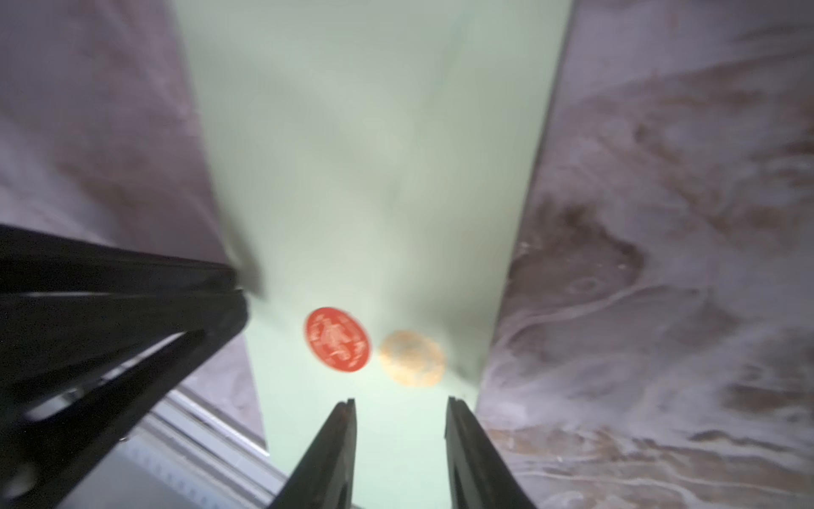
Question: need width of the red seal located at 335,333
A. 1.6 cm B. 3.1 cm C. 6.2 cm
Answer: B. 3.1 cm

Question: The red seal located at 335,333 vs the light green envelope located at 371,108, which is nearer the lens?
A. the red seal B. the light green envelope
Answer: B. the light green envelope

